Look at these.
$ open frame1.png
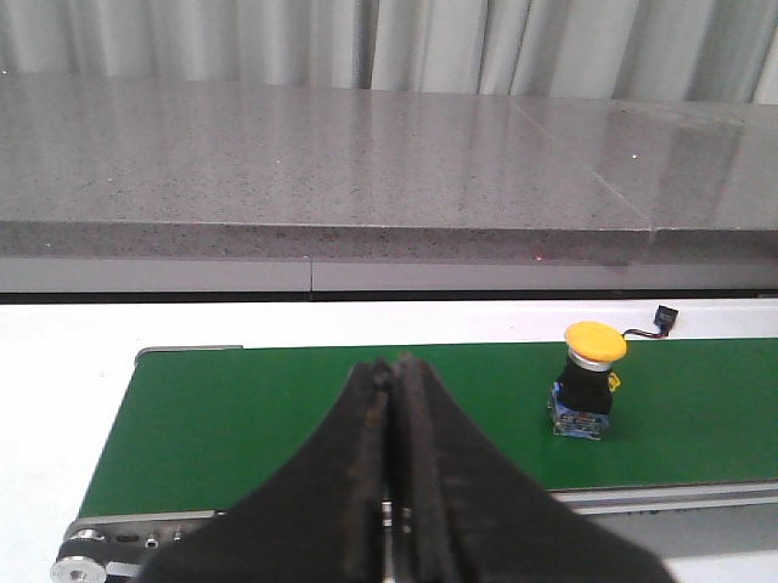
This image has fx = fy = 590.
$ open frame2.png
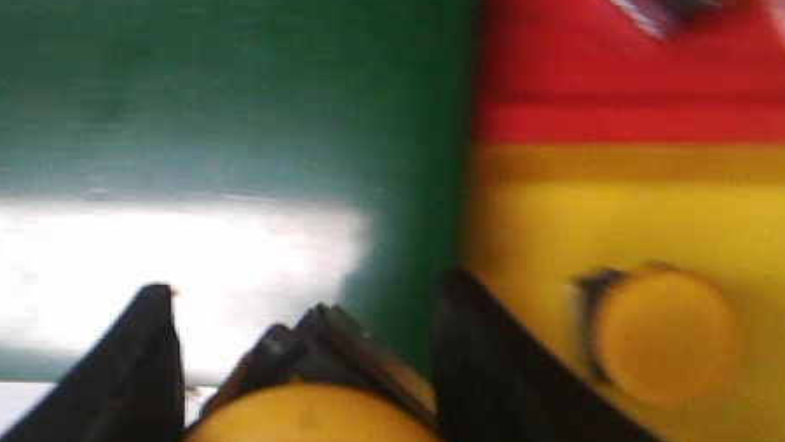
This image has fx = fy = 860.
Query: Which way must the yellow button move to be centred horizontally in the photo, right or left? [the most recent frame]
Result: left
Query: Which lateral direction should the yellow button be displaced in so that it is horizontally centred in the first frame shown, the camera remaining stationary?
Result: left
